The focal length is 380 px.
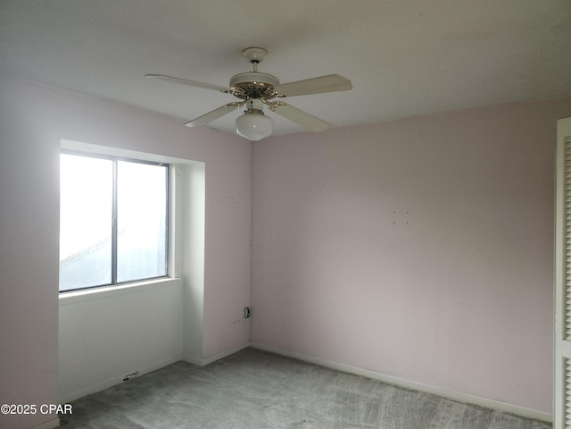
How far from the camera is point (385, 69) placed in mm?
2240

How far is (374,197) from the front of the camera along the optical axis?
11.5 ft

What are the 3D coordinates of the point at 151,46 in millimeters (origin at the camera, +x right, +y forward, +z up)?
(-678, 1942, 849)

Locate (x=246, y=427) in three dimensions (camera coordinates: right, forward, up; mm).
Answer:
(-268, 2656, -1469)

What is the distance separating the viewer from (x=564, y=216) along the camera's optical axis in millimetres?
1980

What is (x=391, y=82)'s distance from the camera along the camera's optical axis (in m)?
2.46

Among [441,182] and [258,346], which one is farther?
[258,346]

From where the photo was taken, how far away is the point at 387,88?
2564mm

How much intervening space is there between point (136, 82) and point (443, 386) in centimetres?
326

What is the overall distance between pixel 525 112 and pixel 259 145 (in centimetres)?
250

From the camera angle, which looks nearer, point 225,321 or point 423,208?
point 423,208

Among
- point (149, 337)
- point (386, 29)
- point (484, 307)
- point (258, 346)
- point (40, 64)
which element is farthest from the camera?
point (258, 346)

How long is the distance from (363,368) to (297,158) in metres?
2.12

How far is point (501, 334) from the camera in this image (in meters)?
2.92

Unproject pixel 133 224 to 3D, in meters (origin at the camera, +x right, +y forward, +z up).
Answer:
(-1.41, 3.57, -0.10)

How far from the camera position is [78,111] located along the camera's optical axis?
2.74 meters

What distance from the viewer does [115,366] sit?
3.29 metres

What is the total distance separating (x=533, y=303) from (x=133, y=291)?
3.22m

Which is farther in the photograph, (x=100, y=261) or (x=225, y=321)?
(x=225, y=321)

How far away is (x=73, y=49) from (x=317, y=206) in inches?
96.8

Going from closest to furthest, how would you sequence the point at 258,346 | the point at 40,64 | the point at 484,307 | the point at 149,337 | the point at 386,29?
1. the point at 386,29
2. the point at 40,64
3. the point at 484,307
4. the point at 149,337
5. the point at 258,346

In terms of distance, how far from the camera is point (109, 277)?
336cm

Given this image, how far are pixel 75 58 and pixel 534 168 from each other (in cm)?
309
